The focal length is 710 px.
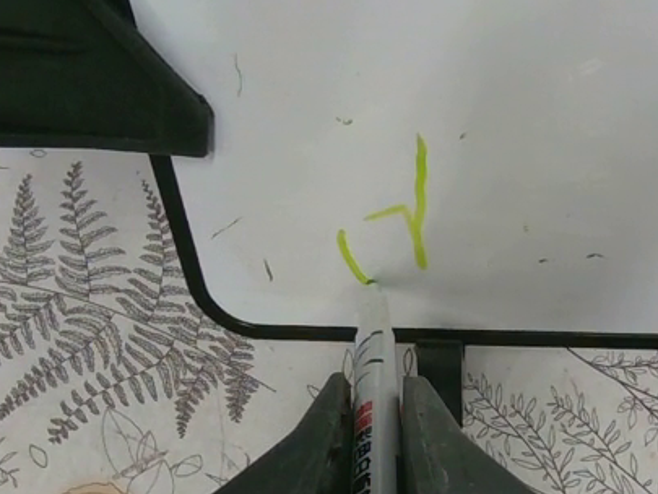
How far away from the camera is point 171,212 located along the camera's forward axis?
210 mm

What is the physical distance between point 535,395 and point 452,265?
5.8 centimetres

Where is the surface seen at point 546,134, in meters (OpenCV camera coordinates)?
(0.055, -0.028, 0.175)

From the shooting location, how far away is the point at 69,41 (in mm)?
171

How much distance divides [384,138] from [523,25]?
0.145ft

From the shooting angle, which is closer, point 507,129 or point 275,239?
point 507,129

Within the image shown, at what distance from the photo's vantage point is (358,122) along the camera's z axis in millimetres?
184

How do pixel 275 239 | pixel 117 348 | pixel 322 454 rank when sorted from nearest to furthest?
pixel 322 454 → pixel 275 239 → pixel 117 348

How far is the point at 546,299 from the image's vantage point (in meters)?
0.201

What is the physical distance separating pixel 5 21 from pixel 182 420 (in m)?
0.131

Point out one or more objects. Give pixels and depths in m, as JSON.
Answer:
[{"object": "white marker", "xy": [372, 447], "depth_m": 0.119}]

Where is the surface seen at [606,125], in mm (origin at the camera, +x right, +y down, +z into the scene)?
(68, -30, 170)

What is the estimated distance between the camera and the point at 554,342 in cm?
20.8

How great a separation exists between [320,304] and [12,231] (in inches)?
5.11

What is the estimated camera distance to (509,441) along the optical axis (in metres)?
0.220

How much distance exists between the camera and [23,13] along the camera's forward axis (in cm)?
16.8

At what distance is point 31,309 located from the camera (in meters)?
0.260

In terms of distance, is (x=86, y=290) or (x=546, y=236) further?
(x=86, y=290)
